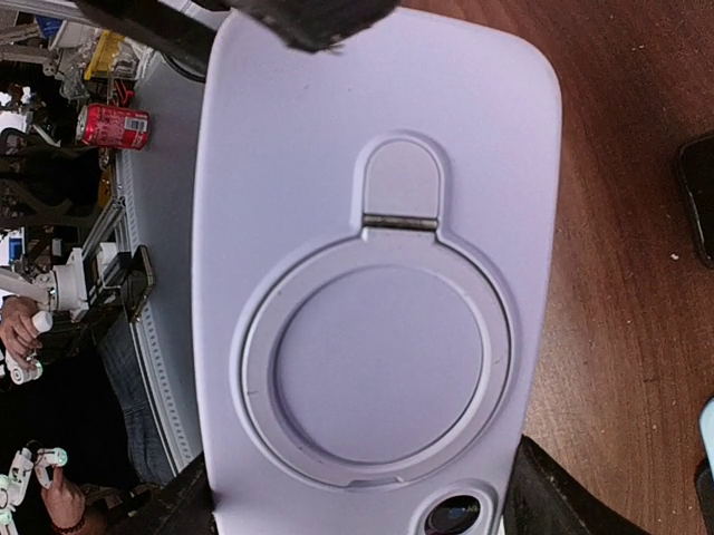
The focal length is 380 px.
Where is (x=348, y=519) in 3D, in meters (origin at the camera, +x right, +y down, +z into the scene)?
(-0.003, 0.057, 0.072)

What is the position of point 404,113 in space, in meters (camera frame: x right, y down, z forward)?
(0.007, -0.027, 0.063)

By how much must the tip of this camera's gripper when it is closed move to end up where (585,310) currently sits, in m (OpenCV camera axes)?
(0.134, -0.027, 0.111)

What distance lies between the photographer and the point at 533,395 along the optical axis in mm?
222

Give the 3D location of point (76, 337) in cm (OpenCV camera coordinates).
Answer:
(-73.4, 18.6, 76.8)

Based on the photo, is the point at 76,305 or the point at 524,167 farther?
the point at 76,305

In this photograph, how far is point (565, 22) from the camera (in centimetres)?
19.3

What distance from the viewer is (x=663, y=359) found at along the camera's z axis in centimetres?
17.3

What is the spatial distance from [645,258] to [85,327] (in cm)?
105.7

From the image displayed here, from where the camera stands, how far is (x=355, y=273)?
6.5 centimetres

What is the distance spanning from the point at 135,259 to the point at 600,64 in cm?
62.8

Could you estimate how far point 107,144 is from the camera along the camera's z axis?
46.4 centimetres

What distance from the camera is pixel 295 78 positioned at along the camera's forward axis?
6.0cm

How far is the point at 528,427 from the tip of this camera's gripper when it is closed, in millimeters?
181

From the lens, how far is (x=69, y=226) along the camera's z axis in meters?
1.574

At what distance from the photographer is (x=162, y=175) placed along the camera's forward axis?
48.4cm

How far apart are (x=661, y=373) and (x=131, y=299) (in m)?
0.682

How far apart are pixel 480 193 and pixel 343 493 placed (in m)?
0.067

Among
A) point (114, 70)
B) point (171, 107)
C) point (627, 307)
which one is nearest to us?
point (627, 307)

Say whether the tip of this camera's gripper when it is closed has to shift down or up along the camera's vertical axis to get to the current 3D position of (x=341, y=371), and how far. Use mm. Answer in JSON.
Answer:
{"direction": "up", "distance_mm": 35}

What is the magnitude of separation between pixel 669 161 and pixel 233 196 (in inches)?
9.21

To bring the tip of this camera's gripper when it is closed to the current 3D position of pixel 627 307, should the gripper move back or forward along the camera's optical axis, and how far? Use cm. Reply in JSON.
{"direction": "forward", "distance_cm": 9.5}

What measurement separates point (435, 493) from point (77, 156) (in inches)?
79.16

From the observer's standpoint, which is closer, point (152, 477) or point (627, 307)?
point (627, 307)

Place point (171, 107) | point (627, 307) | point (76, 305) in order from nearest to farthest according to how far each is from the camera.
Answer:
point (627, 307) < point (171, 107) < point (76, 305)

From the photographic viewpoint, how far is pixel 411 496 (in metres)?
0.073

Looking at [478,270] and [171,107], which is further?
[171,107]
